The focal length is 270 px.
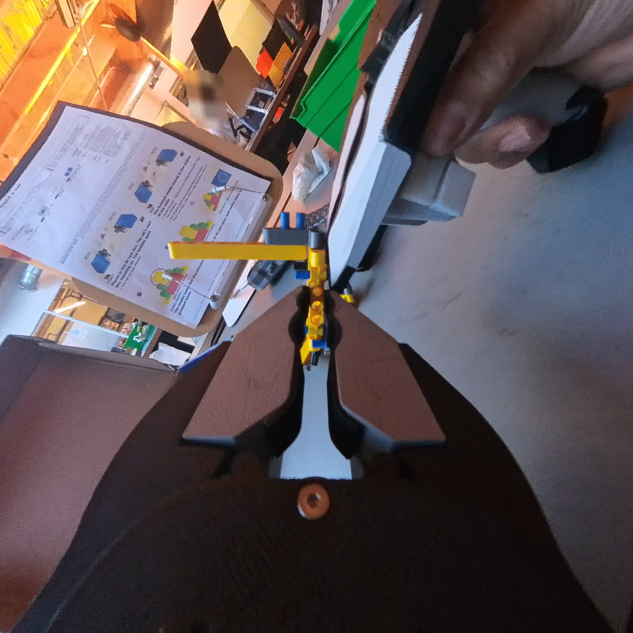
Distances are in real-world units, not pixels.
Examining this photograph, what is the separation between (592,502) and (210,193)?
1.743 ft

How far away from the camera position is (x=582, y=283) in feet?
0.423

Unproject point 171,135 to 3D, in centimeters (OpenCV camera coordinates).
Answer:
(-24.8, -31.0, 45.5)

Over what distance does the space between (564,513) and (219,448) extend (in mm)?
134

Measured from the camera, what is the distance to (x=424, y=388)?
77mm

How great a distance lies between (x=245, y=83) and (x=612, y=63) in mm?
2258

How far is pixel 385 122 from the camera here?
9.7 cm

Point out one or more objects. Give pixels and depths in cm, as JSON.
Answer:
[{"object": "assembly", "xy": [316, 291], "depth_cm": 13.5}, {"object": "long beam", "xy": [236, 250], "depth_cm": 14.0}, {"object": "green bin", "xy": [325, 89], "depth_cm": 36.6}, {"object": "printed sheet", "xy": [137, 205], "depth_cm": 43.4}]

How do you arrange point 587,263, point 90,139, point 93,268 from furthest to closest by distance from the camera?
point 90,139 > point 93,268 > point 587,263

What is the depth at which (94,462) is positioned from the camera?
15.67 inches

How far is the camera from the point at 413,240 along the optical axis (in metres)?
0.234

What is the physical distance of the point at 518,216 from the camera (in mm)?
169

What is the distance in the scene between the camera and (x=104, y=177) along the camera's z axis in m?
0.443

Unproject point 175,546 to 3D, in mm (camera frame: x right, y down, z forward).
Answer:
(-24, 38, 44)

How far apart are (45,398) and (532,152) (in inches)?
25.72

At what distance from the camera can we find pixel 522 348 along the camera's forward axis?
137mm

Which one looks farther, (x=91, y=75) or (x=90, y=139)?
(x=91, y=75)

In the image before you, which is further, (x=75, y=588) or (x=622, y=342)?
(x=622, y=342)
